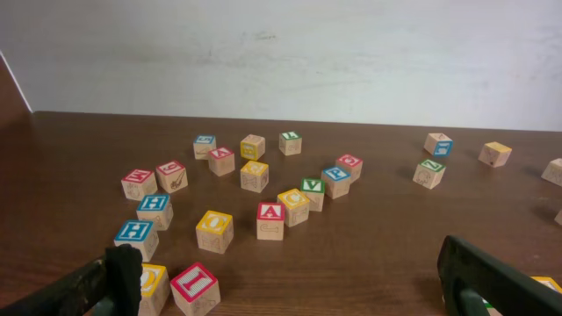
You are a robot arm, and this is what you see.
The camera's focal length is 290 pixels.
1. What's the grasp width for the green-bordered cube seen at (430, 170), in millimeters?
38 mm.
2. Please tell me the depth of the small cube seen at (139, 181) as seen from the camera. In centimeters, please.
36.3 cm.
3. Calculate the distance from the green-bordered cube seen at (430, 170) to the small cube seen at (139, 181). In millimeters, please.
402 mm.
